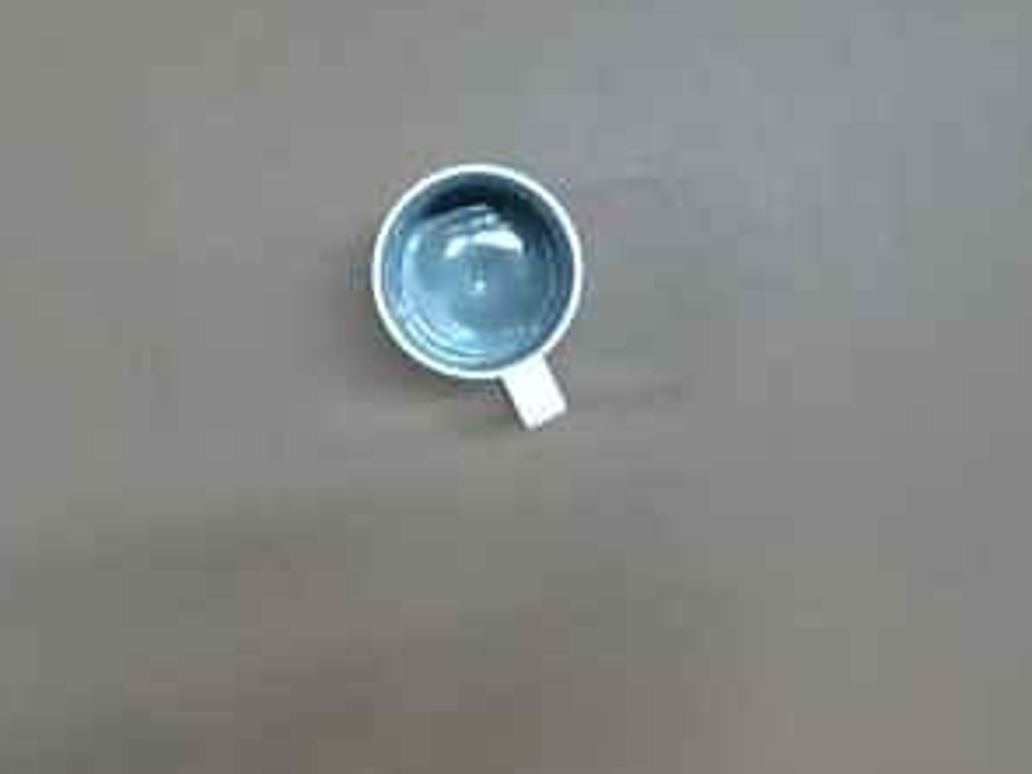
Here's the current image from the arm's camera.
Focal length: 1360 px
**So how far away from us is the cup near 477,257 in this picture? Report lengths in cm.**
About 57.6 centimeters.

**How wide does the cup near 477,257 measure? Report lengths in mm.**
About 84 millimeters.

